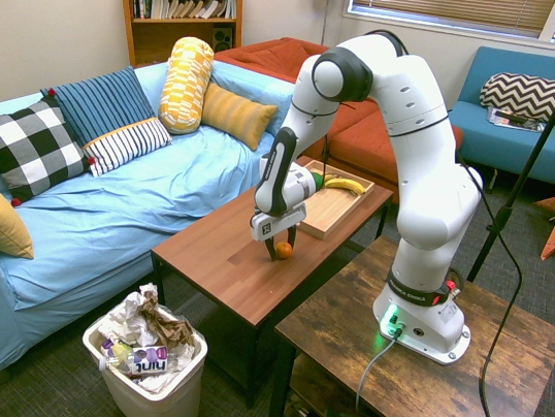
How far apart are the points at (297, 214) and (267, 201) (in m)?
0.25
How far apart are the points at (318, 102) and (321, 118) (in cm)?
4.0
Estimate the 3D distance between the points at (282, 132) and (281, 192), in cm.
15.3
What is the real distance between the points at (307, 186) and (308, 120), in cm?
21.6
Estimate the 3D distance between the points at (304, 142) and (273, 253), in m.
0.44
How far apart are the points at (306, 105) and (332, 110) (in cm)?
6.0
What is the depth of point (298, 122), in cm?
95.7
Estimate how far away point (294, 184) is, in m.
1.08
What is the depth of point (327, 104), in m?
0.92
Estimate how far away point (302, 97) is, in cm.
93.3
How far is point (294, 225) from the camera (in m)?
1.30
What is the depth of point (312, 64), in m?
0.90
